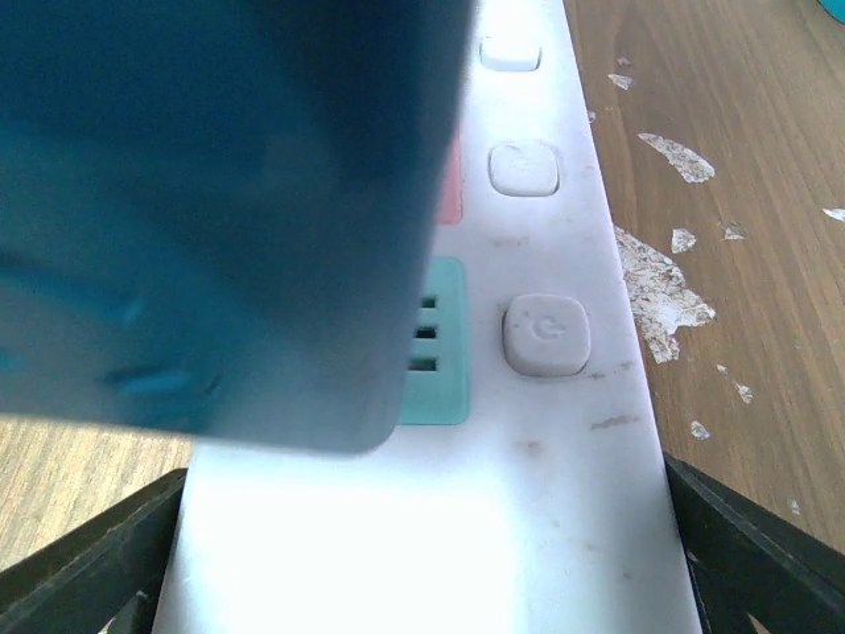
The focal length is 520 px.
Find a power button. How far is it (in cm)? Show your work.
Pixel: (547, 326)
Edges: (503, 336), (589, 336)
Size in pixels = 589 − 503 = 86 px
Physical size ≈ 1.5 cm
Distance = focal length × physical size ÷ size in pixels = 520 × 1.5 ÷ 86 = 9.1 cm
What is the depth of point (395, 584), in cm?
7.3
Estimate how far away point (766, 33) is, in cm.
21.2
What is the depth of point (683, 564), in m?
0.077
